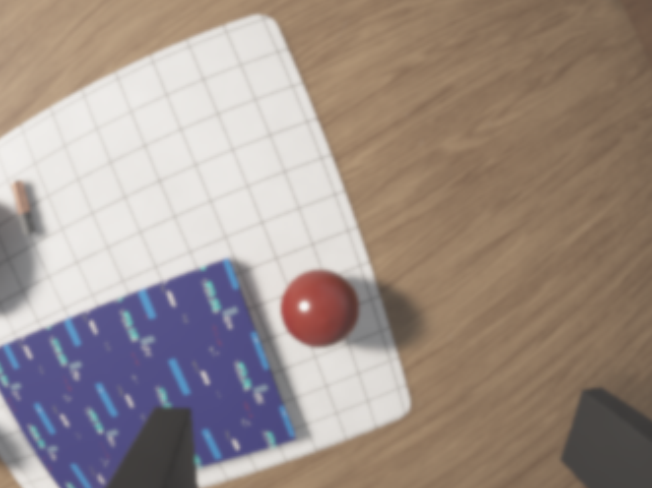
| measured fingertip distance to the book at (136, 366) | 0.267 meters |
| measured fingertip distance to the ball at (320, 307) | 0.178 meters |
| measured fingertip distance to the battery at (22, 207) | 0.312 meters |
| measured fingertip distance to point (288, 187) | 0.239 meters |
